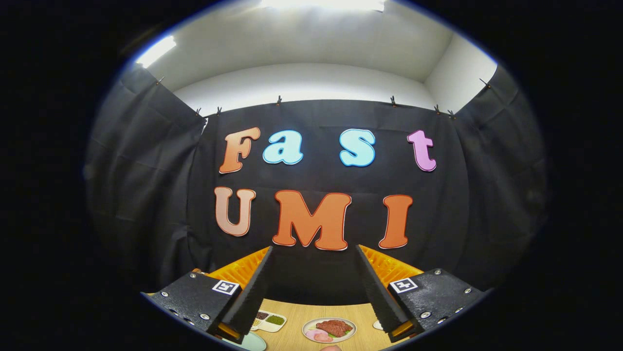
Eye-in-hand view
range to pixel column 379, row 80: 1335 millimetres
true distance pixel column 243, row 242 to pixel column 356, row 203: 630 millimetres
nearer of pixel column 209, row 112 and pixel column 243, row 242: Pixel column 243, row 242
